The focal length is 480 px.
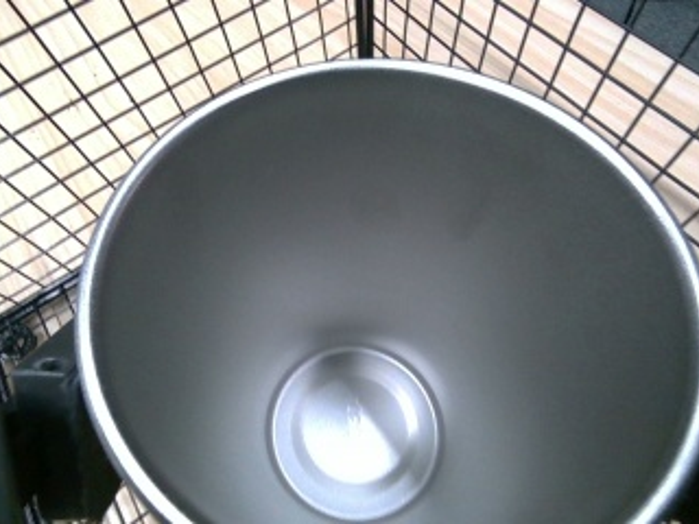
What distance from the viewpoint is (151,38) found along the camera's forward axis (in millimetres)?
268

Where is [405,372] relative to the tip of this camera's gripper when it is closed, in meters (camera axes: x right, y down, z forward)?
(0.012, 0.020, 0.003)

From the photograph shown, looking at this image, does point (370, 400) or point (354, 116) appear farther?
point (370, 400)

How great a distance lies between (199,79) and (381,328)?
0.201 metres

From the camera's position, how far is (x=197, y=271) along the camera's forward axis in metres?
0.083

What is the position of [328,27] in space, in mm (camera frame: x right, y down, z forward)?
(-12, -130, 262)

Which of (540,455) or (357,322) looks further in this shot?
(357,322)

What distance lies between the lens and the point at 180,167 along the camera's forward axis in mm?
72

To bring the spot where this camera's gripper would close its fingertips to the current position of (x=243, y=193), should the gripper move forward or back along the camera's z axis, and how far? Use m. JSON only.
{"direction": "back", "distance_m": 0.028}

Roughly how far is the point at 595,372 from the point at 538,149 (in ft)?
0.117

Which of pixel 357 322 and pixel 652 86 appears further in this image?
pixel 652 86

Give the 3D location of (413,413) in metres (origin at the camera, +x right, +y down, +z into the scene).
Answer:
(0.015, 0.035, 0.112)

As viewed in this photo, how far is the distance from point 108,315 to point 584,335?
7.3 cm

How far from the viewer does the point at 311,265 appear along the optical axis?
4.05 inches

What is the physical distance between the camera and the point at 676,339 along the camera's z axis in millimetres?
63

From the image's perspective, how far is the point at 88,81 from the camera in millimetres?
256

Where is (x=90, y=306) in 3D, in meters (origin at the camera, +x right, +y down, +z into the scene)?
(-0.034, 0.006, 0.060)

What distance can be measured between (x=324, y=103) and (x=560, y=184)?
40 millimetres

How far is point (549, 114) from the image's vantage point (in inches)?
2.84

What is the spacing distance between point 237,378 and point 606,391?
0.214 feet

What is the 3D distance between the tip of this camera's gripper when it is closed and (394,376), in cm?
2.4

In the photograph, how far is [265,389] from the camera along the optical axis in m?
0.104

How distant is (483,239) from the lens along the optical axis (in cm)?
9.4

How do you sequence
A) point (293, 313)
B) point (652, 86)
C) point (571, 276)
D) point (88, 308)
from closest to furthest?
point (88, 308) < point (571, 276) < point (293, 313) < point (652, 86)

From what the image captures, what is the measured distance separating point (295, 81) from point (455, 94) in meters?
0.025

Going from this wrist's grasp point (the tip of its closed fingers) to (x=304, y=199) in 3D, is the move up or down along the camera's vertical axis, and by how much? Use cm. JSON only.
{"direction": "up", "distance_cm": 1.9}

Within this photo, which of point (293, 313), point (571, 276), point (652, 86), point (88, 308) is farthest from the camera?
point (652, 86)
